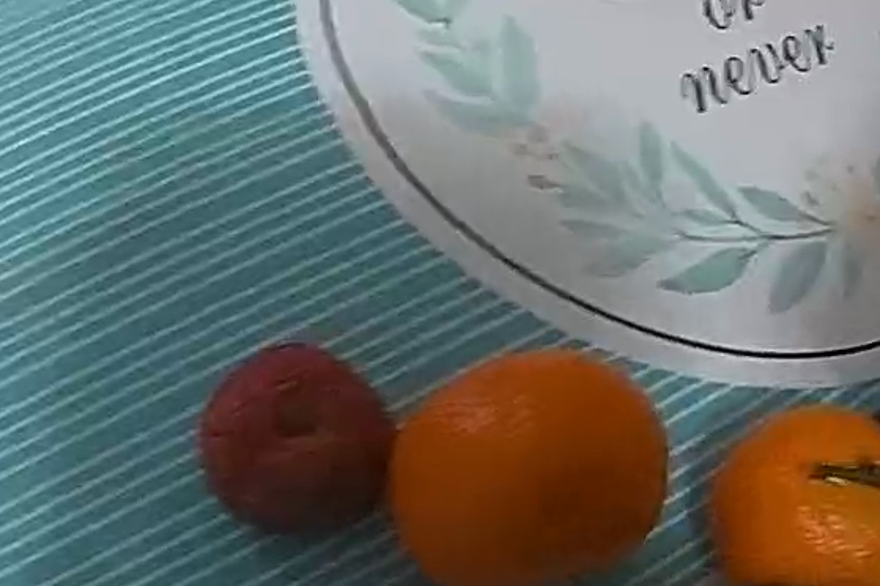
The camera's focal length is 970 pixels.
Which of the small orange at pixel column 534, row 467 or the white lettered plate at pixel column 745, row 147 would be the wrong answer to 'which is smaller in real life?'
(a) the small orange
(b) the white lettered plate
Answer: b
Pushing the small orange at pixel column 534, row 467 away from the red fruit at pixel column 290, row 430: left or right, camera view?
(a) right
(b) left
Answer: a
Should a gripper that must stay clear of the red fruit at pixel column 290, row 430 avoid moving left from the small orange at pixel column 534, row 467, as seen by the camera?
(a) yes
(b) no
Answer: a
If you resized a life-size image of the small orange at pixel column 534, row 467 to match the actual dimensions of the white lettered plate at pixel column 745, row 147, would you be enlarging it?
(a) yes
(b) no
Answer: a
